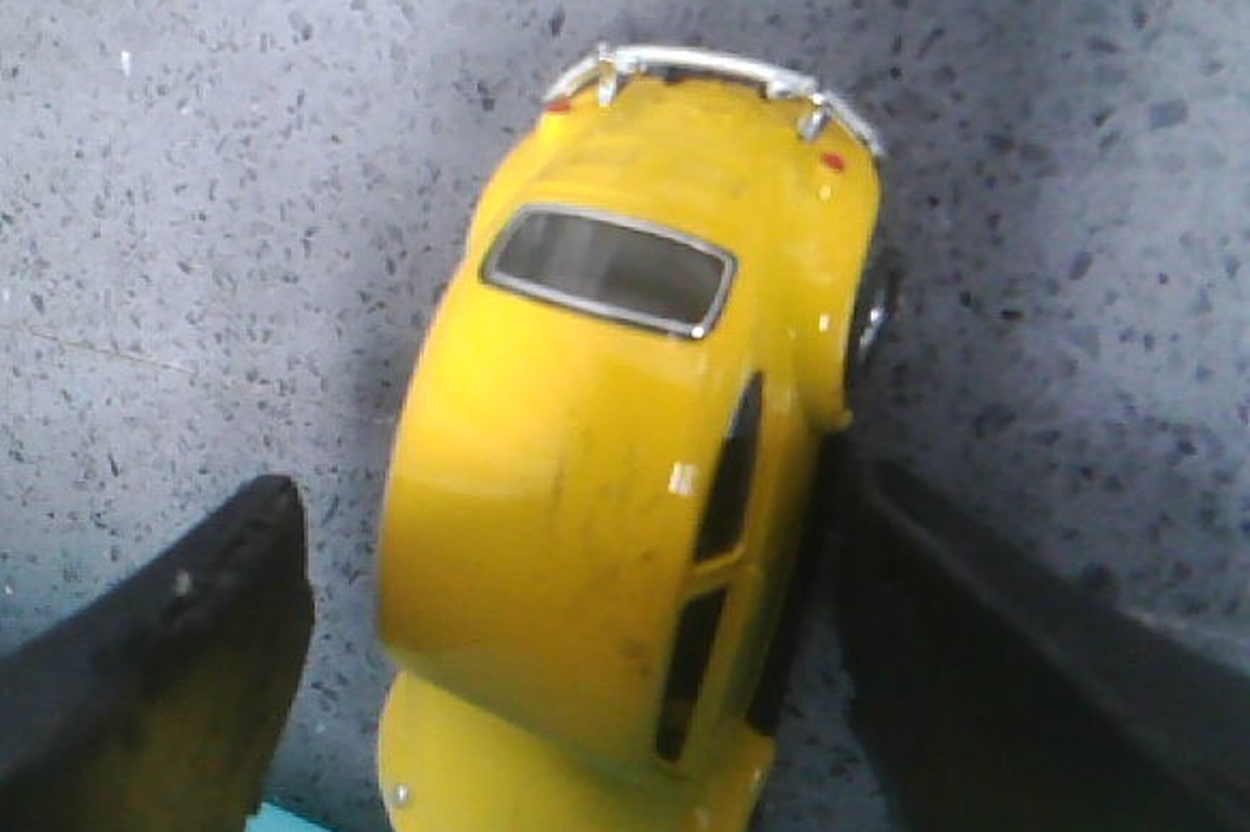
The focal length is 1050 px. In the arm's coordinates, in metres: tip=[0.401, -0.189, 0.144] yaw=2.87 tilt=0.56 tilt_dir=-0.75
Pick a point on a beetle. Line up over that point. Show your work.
Beetle: at (611, 469)
Spot straight below the gripper: (562, 596)
Gap right in the image ≈ 0.009 m
Gap up in the image ≈ 0.019 m
Image right, in the arm's axes = (cos(yaw), sin(yaw)) = (cos(2.87), sin(2.87)) = (-0.963, 0.268)
Image up, in the arm's axes = (-sin(yaw), cos(yaw)) = (-0.268, -0.963)
Move = gap right × image right + gap up × image up = 0.009 × (-0.963, 0.268) + 0.019 × (-0.268, -0.963) = (-0.014, -0.016) m
Target = tip + move = (0.401, -0.189) + (-0.014, -0.016) = (0.387, -0.205) m
Length of the move = √((-0.014)² + (-0.016)²) = 0.021 m
Already lined up (within 0.02 m)? 0.021 ≥ 0.02, so no
